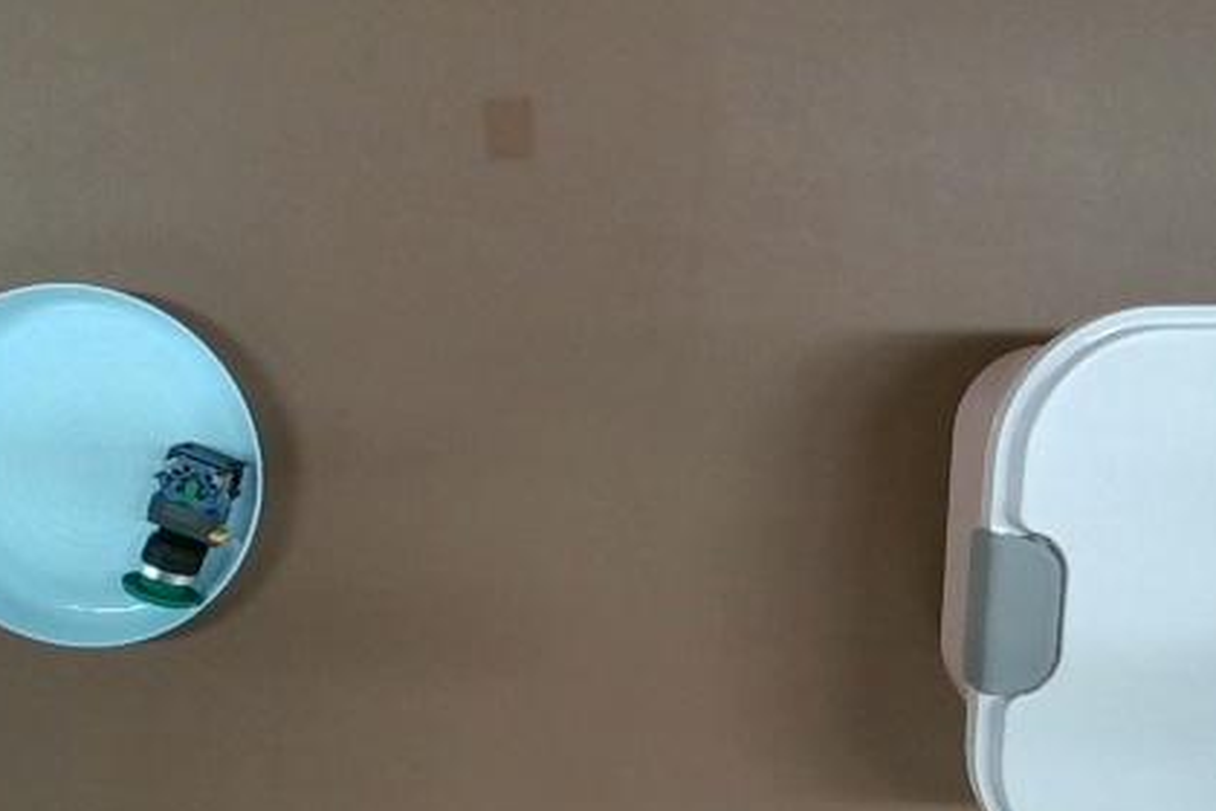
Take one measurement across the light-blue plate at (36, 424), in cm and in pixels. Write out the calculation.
Physical size ~ 18.4 cm
Edge pixels: (75, 285), (75, 644)
Size in the image = 644 - 285 = 359 px
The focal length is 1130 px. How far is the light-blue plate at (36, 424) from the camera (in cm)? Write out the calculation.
Depth = focal length * physical size / size in the image = 1130 * 18.4 / 359 = 57.9 cm
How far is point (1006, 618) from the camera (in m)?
0.44
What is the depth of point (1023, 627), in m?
0.44
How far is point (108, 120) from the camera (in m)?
0.55
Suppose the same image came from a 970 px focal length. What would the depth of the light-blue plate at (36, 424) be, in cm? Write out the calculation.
Depth = focal length * physical size / size in the image = 970 * 18.4 / 359 = 49.7 cm
